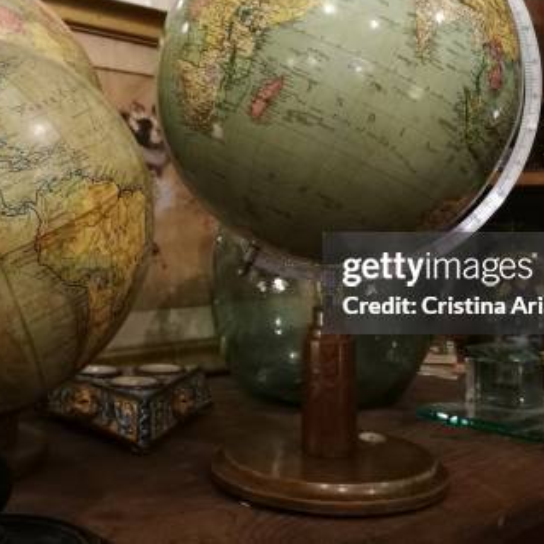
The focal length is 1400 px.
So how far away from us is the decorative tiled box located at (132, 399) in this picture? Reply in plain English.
That's 4.1 ft.
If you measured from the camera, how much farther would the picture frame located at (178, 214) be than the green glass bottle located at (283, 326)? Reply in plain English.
Roughly 1.0 ft.
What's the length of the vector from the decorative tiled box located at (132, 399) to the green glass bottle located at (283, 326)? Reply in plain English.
They're about 0.7 ft apart.
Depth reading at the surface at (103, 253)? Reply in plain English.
It's about 3.2 ft away.
